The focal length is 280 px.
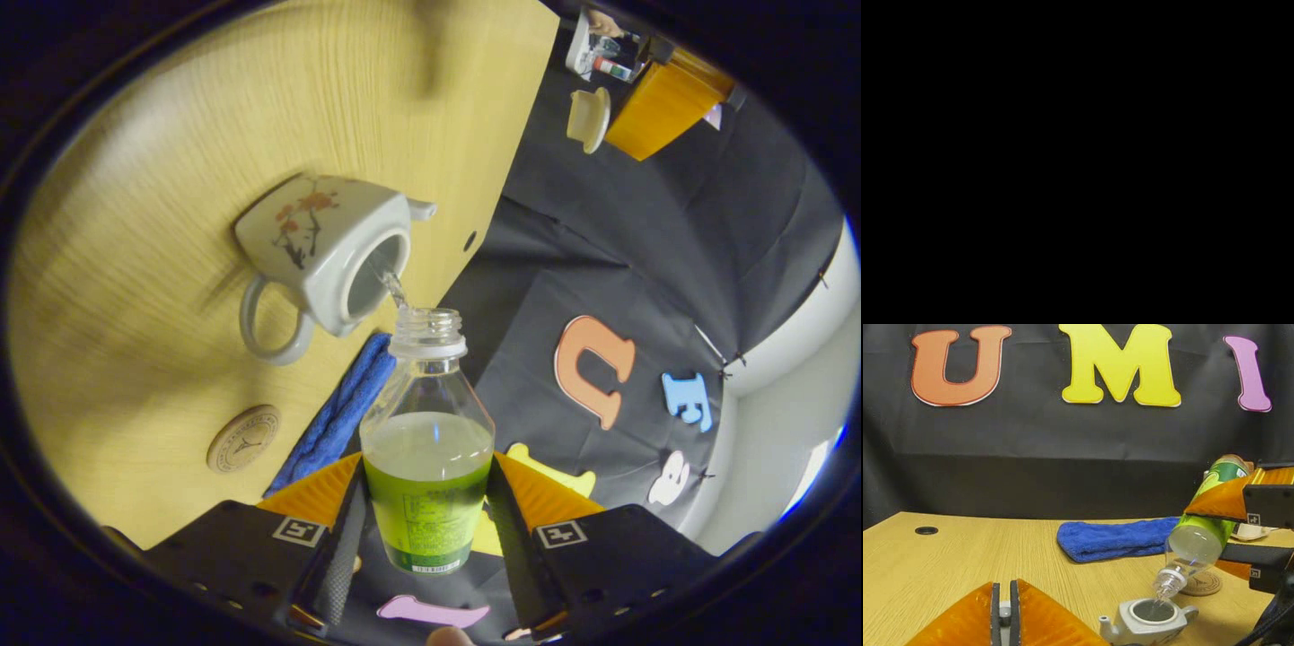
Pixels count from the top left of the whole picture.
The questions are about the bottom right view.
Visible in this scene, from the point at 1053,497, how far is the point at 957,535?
0.888 feet

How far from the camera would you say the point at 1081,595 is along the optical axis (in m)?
0.332

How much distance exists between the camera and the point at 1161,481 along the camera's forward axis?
72.7cm

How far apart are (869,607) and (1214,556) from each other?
35.0 centimetres

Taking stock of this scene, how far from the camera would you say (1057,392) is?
67.4cm

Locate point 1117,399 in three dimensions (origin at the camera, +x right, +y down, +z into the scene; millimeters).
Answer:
(115, -255, 691)

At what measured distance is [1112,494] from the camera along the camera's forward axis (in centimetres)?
71.7

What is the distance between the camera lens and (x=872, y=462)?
62.4cm

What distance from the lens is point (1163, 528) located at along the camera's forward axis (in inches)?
21.68

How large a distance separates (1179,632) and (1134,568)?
245mm

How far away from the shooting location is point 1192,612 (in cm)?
20.6

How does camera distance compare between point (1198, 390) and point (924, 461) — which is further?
point (1198, 390)

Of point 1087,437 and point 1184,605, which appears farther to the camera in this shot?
point 1087,437

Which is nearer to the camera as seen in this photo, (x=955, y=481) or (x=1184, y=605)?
(x=1184, y=605)

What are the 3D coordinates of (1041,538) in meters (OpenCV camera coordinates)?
(-0.074, 0.128, 0.555)

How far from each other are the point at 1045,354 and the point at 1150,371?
30.0cm

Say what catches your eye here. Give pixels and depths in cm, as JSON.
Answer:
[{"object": "round brown coaster", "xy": [1204, 583], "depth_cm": 35.3}, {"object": "folded blue towel", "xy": [1109, 538], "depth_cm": 47.8}]

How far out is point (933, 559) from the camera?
1.246 ft
